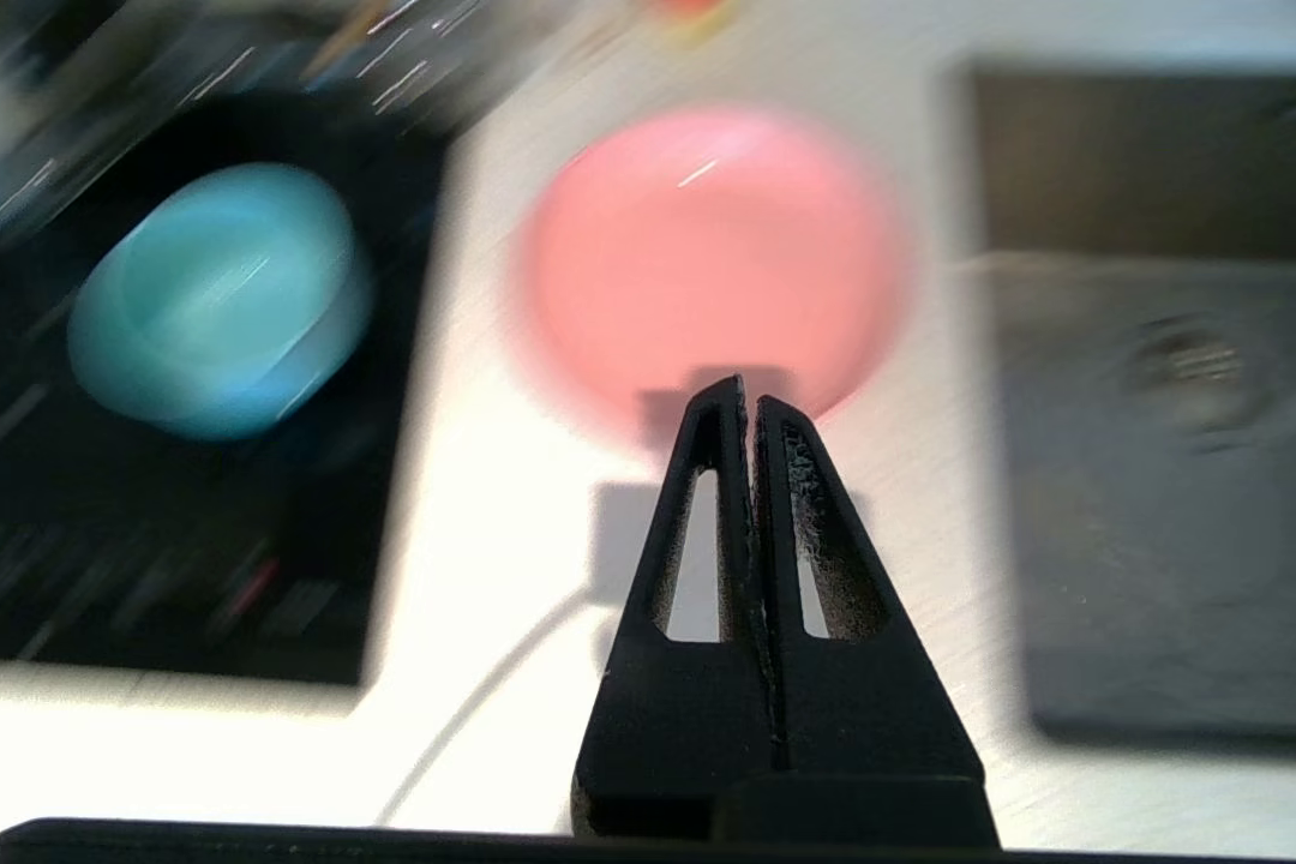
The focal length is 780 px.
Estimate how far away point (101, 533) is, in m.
0.39
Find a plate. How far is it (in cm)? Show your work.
Position in the image: (712, 253)
Edge pixels: (514, 312), (900, 229)
Size in the image = √((900 − 514)² + (312 − 229)²) = 395 px
Actual size ≈ 21.8 cm
Distance from the camera = focal length × actual size / size in the image = 780 × 21.8 / 395 = 43.0 cm
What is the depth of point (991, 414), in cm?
39.6
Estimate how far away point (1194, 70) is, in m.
0.47
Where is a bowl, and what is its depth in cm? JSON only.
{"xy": [214, 301], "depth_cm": 38.0}
